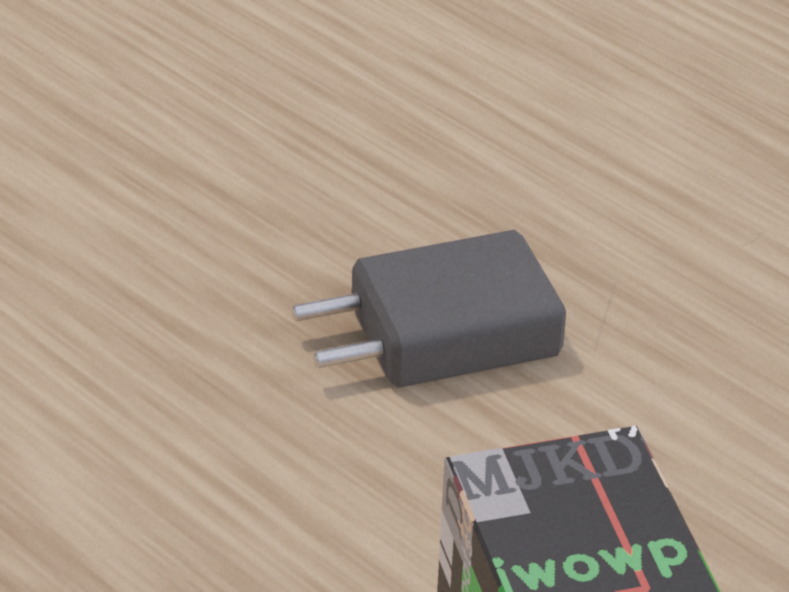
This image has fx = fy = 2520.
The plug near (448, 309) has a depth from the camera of 63.7 centimeters.
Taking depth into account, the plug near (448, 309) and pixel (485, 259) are 2.3 centimeters apart.
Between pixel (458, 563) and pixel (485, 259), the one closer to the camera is pixel (458, 563).
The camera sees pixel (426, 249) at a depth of 65.6 centimeters.
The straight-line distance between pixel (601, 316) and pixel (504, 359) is 3.6 centimeters.
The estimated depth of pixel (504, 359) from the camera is 64.3 centimeters.
